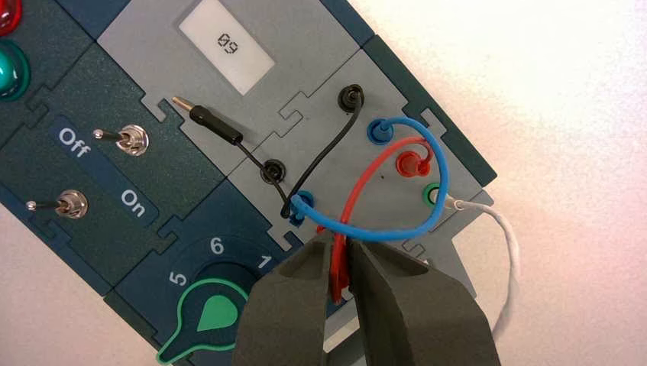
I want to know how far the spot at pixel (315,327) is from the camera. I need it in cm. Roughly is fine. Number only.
7
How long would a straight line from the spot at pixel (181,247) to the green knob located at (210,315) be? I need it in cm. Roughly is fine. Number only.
4
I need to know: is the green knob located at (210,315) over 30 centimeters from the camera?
no
